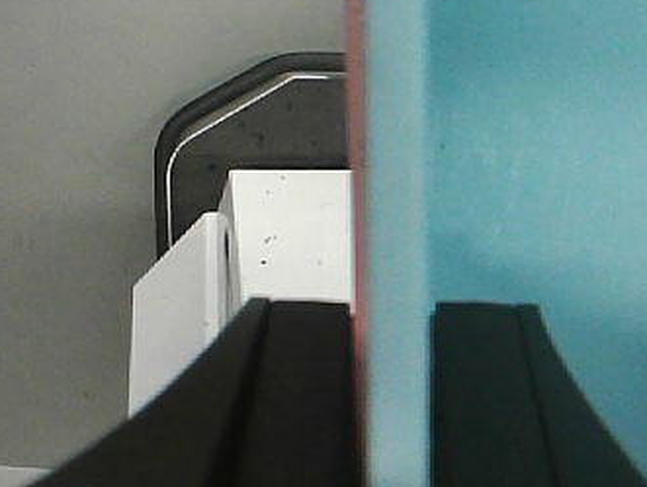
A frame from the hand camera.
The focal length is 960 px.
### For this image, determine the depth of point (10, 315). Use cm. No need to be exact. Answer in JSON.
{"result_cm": 108}

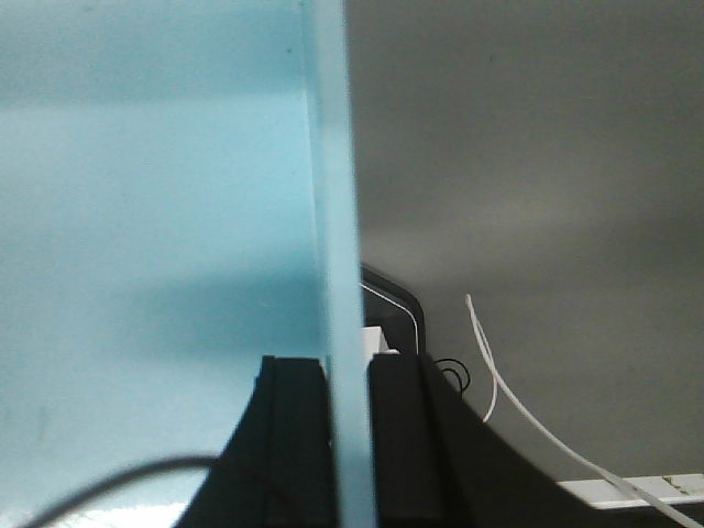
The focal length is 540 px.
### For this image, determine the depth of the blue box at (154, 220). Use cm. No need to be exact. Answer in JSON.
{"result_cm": 17}

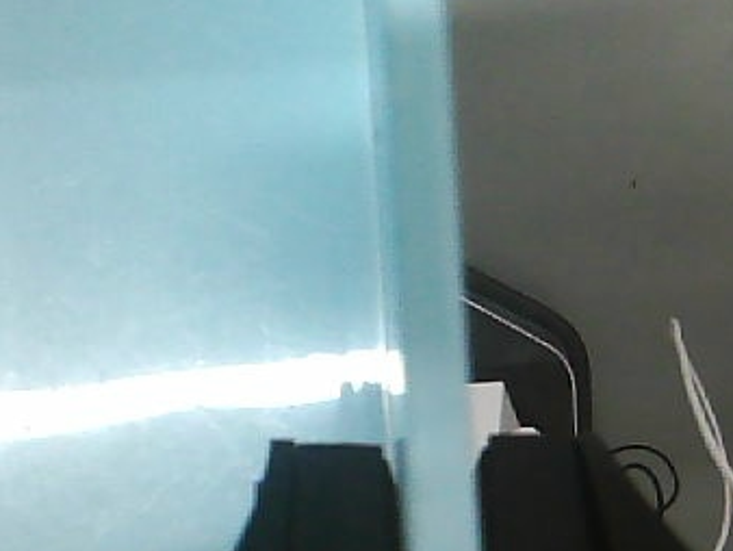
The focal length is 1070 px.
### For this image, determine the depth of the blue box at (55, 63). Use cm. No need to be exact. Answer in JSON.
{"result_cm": 19}

